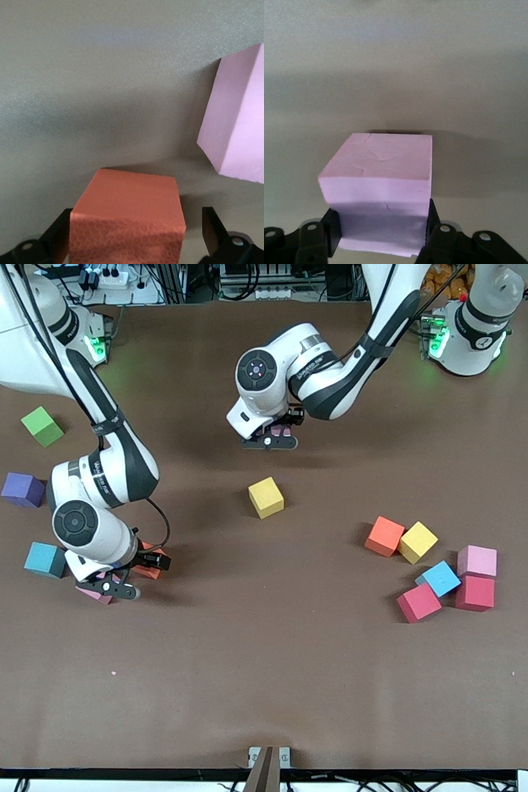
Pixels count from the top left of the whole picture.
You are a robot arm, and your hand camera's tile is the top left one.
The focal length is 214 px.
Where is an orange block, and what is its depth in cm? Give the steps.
Pixel: (126, 205)
Edges: (70, 216), (183, 216)
Span in pixels = 183 - 70 = 113 px
Real span ≈ 5.9 cm
Depth = focal length × real span / span in pixels = 214 × 5.9 / 113 = 11.2 cm
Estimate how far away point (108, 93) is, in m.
0.15
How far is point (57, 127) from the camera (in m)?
0.16
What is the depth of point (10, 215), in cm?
17.5
